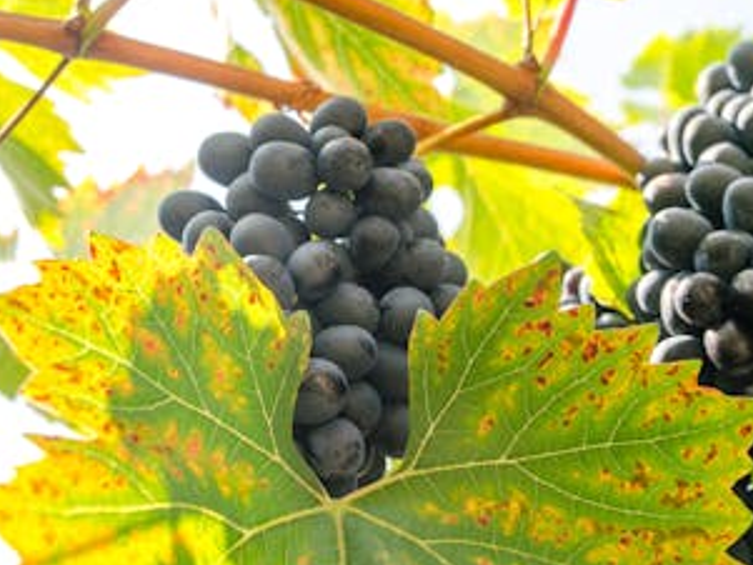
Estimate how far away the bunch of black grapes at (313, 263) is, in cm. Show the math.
Edges: (207, 137), (404, 451)
Physical size ≈ 9.2 cm
Size in pixels = sqrt((404 - 207)^2 + (451 - 137)^2) = 371 px
Focal length ≈ 1750 px
Distance = focal length * physical size / size in pixels = 1750 * 9.2 / 371 = 43.4 cm
